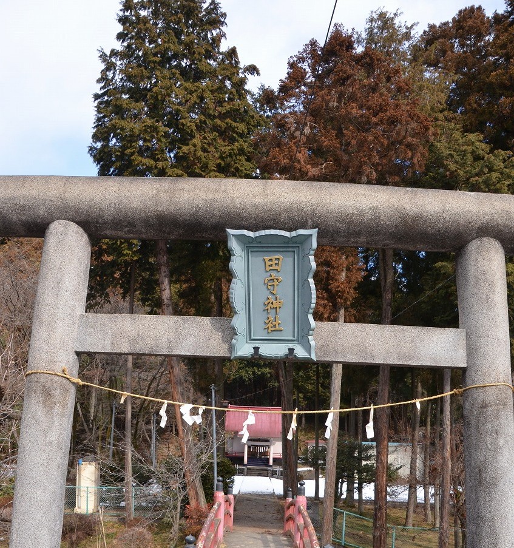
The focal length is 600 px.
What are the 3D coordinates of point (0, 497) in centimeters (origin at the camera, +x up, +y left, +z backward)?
(-580, 665, -1555)

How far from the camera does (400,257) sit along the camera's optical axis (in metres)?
17.8

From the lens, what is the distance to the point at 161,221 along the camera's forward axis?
539cm

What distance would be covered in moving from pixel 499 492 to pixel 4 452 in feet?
53.8

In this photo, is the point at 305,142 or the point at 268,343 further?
the point at 305,142

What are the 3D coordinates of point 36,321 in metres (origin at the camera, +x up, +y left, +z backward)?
(-0.42, 1.94, -5.27)

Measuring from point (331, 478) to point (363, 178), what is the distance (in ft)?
23.4

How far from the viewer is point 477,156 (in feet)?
51.1

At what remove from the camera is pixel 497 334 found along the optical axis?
5.24 metres

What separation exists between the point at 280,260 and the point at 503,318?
2.03m

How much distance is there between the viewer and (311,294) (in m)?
5.17

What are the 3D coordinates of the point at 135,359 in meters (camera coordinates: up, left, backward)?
(-3.19, 4.52, -22.36)

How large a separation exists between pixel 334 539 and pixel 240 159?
426 inches

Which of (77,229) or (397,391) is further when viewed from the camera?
(397,391)

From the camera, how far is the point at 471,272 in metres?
5.43

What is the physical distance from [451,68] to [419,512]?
16.3 metres

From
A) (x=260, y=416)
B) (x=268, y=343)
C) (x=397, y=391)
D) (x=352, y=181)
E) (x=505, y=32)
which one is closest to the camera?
(x=268, y=343)

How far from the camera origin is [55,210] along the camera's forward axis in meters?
5.36

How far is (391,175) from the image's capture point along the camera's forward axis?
1491 centimetres

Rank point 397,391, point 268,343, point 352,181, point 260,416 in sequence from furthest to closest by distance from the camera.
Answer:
point 260,416 → point 397,391 → point 352,181 → point 268,343

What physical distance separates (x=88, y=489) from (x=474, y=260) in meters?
15.4

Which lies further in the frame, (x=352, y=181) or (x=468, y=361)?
(x=352, y=181)

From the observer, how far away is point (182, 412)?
5484mm
